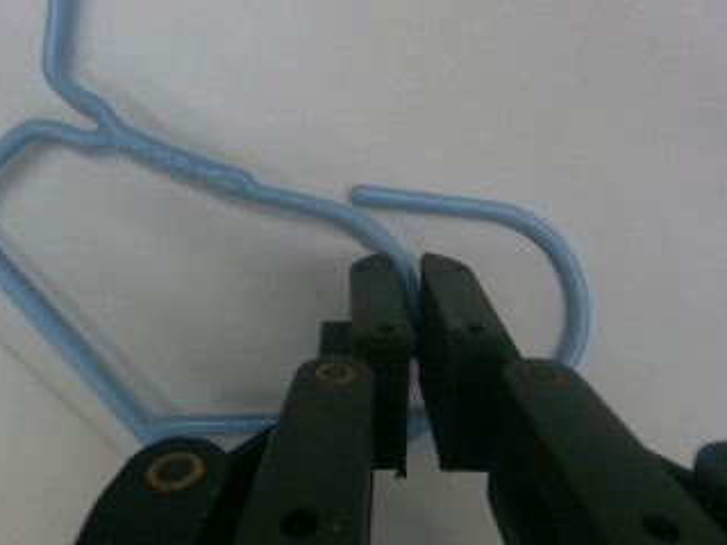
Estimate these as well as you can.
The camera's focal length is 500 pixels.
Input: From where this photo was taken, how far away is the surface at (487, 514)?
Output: about 4 inches
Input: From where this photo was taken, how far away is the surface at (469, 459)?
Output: about 3 inches
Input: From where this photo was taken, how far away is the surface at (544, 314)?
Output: about 4 inches
